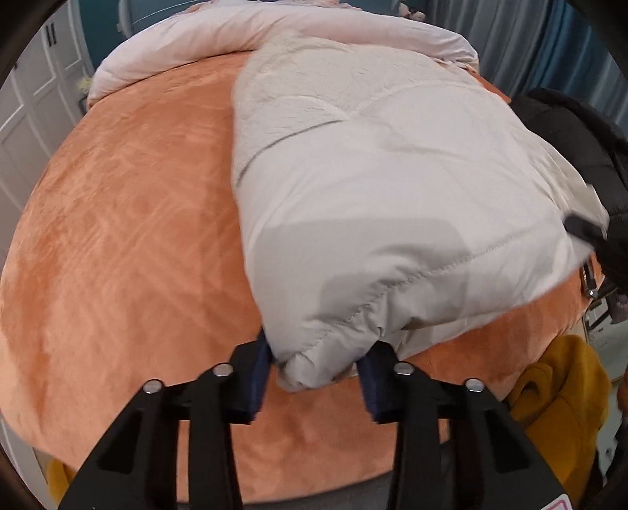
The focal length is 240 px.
Give the depth of pixel (x=152, y=209) relative to the camera. Round it. Say it as you would aloud. -> Twenty-four centimetres.
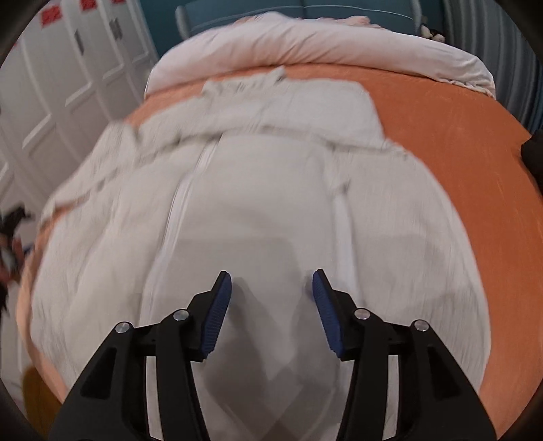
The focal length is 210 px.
Give the depth of pixel (x=319, y=45) relative to the camera. Round it. Say it as you would aloud. -> Fifty-three centimetres.
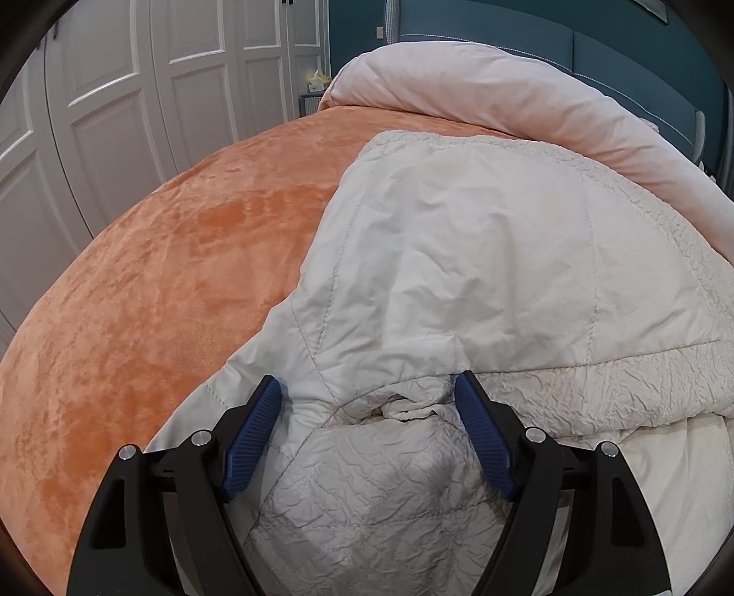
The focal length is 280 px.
Give the depth of pixel (x=203, y=131) relative to the camera. Round it. Say it as you would aloud. -> Eighty-four centimetres.
